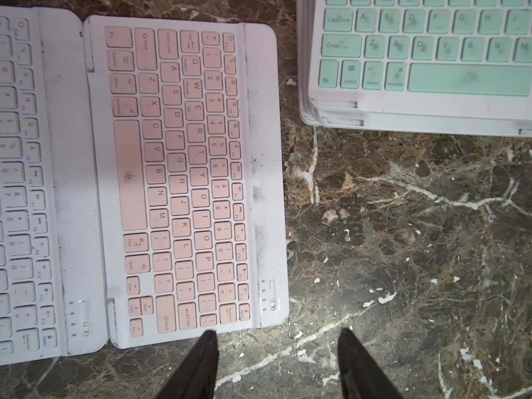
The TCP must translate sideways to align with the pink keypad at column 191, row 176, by 2.9 inches to the left.
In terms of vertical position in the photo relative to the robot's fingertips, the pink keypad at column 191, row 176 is further up.
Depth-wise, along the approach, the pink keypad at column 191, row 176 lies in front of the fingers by 5.3 inches.
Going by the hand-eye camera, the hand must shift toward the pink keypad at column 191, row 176 up.
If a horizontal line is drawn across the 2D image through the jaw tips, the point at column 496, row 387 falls below it.
